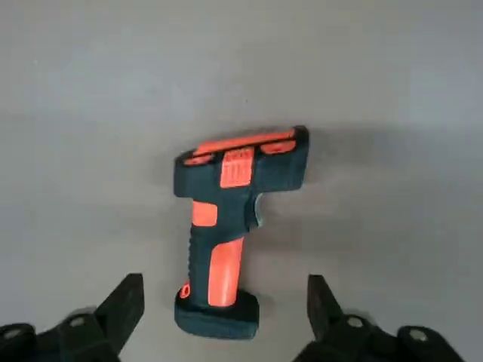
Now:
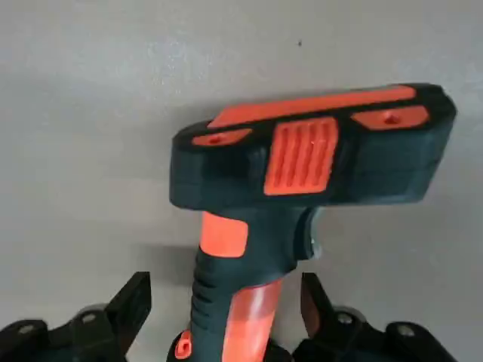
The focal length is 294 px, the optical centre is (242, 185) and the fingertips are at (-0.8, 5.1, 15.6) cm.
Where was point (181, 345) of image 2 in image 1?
[183, 289]
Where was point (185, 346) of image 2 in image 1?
[186, 289]
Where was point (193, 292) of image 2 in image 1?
[190, 252]
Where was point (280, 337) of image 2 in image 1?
[246, 285]
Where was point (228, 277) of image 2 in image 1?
[208, 238]
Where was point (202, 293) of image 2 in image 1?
[194, 249]
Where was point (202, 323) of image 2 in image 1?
[195, 269]
